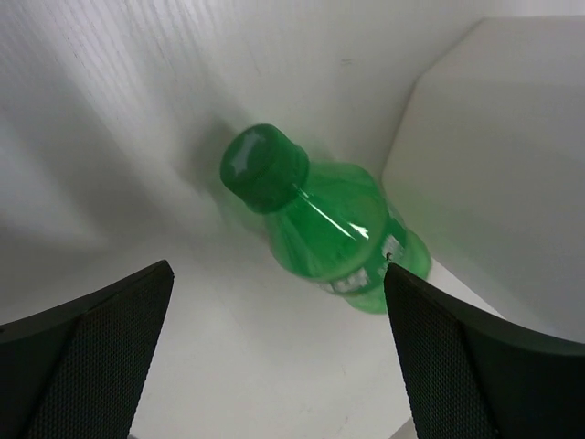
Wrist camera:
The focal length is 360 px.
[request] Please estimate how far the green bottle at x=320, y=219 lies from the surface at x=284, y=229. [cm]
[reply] 1.5 centimetres
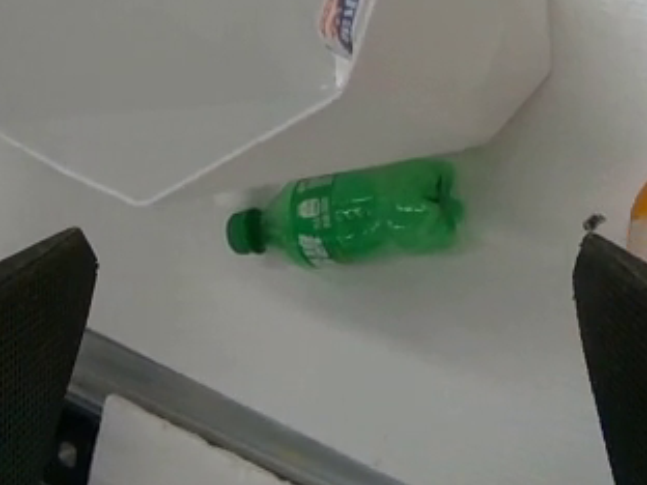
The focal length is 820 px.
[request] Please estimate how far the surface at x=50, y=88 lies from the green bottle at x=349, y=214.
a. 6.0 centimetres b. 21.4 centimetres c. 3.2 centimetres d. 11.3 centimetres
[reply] b. 21.4 centimetres
